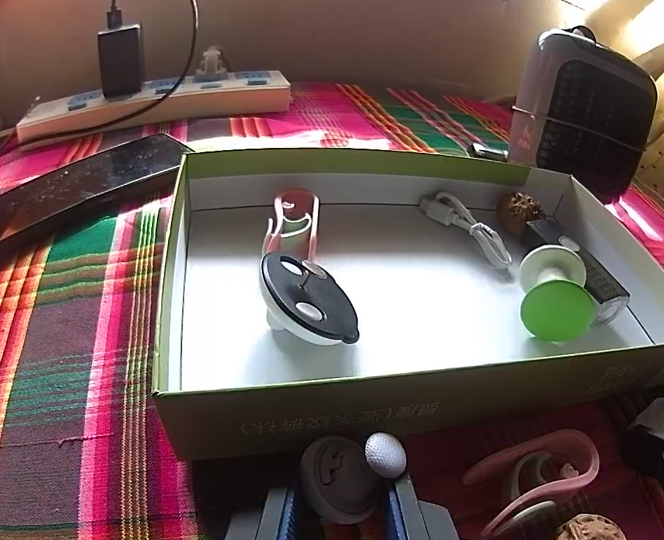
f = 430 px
> Is the spot at column 635, row 139 farther from the camera than the spot at column 452, row 478?
Yes.
> What distance is the spot at column 464, row 273 from the camera at? Give it in cm.
20.8
> Looking at this photo, what's the depth of the spot at column 620, row 147? Give it in cm.
27.6
> If you measured from the camera, would the spot at column 337, row 71 or the spot at column 97, row 177 be closer?
spot at column 97, row 177
